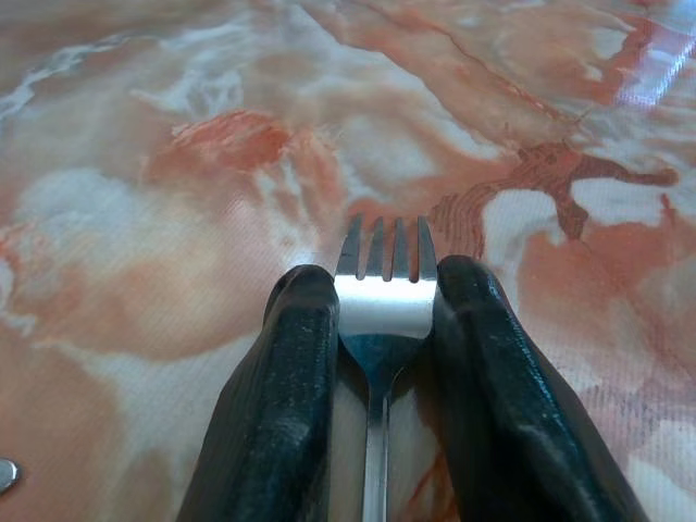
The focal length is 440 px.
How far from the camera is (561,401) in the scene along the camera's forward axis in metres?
0.061

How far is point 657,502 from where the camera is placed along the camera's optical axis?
3.44 inches

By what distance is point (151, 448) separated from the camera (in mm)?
93

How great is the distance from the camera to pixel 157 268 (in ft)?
0.409

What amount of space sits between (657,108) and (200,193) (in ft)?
0.605

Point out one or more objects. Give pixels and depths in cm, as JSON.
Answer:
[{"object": "shiny silver fork", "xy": [383, 308], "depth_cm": 10.2}]

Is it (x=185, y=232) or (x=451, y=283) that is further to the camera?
(x=185, y=232)

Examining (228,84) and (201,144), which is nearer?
(201,144)

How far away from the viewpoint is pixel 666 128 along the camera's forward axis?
0.562 feet

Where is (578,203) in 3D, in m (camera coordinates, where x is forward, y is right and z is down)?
(0.143, 0.073, -0.018)

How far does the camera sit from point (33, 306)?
11.6 cm

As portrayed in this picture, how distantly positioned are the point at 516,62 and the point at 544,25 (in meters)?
0.049

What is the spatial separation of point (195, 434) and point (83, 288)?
2.20 inches

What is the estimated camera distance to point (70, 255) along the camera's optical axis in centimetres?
12.8

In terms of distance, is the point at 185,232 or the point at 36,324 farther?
the point at 185,232

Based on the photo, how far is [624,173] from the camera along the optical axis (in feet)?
0.501

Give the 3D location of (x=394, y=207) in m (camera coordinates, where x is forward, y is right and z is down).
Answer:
(0.141, 0.013, -0.017)

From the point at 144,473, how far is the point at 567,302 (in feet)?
0.357
